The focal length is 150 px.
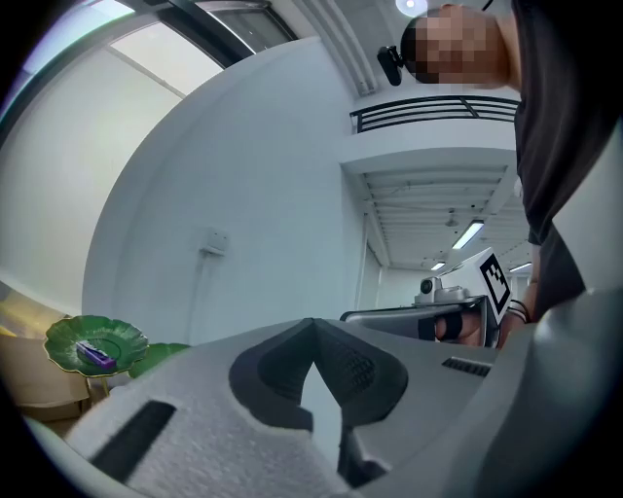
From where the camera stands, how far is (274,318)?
0.712m

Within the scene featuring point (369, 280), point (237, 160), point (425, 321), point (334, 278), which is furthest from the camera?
point (369, 280)

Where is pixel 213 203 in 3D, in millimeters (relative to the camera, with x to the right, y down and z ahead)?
(-349, -158, 466)

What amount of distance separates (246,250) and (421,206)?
2.593 metres

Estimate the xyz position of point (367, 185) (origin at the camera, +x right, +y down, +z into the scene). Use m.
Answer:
(0.803, -0.871, 1.895)

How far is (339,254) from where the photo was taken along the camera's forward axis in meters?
1.402

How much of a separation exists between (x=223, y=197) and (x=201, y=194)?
0.272ft

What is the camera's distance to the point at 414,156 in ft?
3.449

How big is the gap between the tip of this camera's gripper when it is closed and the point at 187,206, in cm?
52.9

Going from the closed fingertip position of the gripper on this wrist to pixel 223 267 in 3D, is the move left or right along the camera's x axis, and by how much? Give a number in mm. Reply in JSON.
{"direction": "left", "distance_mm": 336}

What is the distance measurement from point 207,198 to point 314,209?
69.9cm

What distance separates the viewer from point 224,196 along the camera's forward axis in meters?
0.497

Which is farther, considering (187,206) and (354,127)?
(354,127)

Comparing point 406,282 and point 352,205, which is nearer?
point 352,205

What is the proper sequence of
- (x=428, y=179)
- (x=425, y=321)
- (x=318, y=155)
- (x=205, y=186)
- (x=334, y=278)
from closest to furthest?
(x=425, y=321), (x=205, y=186), (x=318, y=155), (x=334, y=278), (x=428, y=179)

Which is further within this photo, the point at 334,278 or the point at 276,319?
the point at 334,278

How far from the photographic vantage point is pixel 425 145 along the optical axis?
3.095 ft

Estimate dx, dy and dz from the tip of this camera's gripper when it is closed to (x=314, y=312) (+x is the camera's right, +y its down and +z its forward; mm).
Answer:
(28, 441, 943)

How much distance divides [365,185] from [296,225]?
141.9 cm

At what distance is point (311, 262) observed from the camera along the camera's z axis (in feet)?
3.278

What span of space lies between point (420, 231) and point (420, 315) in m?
3.425

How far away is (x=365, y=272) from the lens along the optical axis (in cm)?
308.1

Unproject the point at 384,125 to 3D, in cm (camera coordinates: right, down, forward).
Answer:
(95.2, -154.8, 143.3)

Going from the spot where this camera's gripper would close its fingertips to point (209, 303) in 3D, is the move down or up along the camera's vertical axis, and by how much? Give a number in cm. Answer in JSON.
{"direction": "down", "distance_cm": 15.4}

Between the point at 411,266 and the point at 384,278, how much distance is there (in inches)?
42.67

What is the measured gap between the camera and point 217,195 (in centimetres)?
47.5

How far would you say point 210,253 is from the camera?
46.8 centimetres
